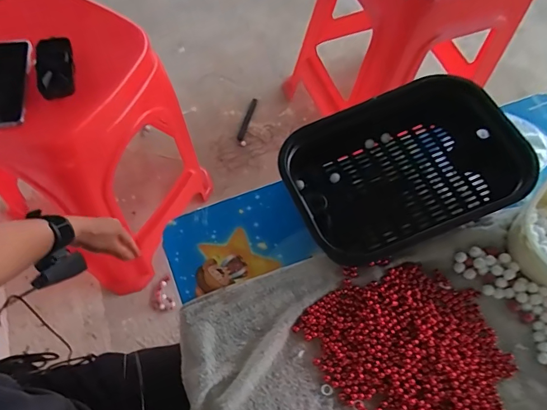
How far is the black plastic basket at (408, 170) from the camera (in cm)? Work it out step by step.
Opposite edges: (302, 218), (514, 124)
True span ≈ 27.2 cm
Span in the image = √((514 - 302)² + (218 - 124)²) = 232 px
Focal length ≈ 410 px
Depth = focal length · true span / span in the image = 410 · 27.2 / 232 = 48.1 cm
